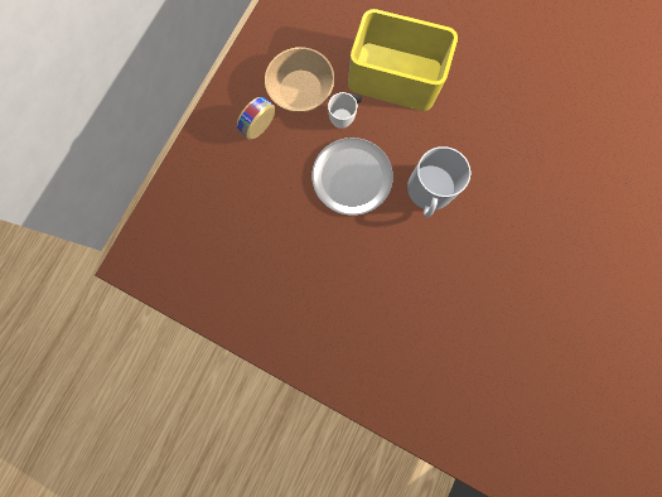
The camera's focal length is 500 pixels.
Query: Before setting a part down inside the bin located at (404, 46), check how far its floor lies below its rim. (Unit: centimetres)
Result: 11.1 cm.
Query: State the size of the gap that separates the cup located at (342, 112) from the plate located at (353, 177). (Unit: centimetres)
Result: 2.3 cm.
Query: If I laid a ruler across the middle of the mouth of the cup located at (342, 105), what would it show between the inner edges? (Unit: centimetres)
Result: 5.4 cm.
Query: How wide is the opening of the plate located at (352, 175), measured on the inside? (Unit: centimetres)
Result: 16.0 cm.
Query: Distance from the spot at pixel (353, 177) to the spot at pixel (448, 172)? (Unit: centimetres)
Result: 18.7 cm.
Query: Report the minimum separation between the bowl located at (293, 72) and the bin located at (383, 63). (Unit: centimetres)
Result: 3.0 cm.
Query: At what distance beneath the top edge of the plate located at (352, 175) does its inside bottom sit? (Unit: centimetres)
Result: 1.1 cm.
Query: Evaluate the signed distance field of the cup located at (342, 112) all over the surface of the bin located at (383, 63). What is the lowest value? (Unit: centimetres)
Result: 3.7 cm.
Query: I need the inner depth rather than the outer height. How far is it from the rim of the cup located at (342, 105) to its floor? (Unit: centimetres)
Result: 6.1 cm.
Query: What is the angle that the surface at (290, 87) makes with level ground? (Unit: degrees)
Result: 0 deg.
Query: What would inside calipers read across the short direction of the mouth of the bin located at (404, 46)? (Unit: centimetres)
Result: 10.9 cm.
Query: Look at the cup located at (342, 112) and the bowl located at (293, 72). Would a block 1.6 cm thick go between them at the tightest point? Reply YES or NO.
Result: NO.
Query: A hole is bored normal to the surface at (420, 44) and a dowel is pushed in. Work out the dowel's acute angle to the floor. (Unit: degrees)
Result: 0 deg.
